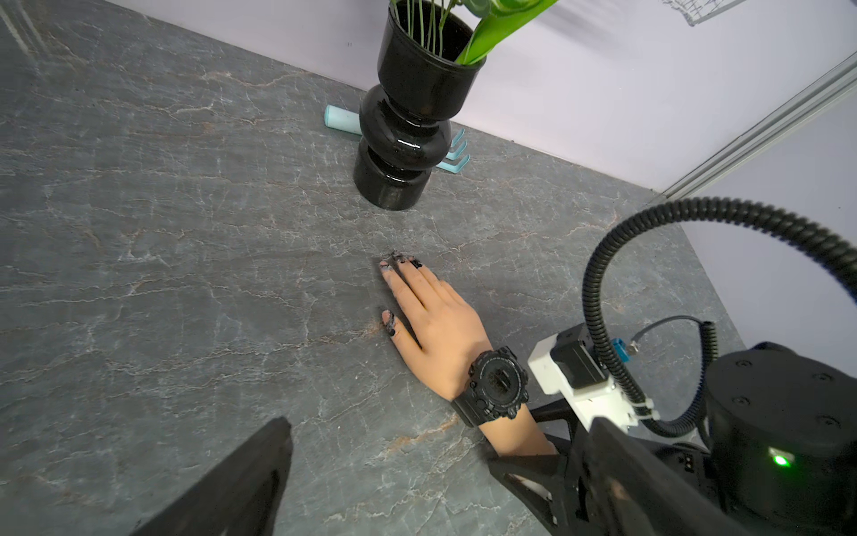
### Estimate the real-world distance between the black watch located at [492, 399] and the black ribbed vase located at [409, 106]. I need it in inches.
9.9

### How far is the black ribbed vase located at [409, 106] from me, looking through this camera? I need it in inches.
10.9

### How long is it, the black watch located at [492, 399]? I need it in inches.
2.7

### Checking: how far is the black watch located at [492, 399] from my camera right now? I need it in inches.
9.7

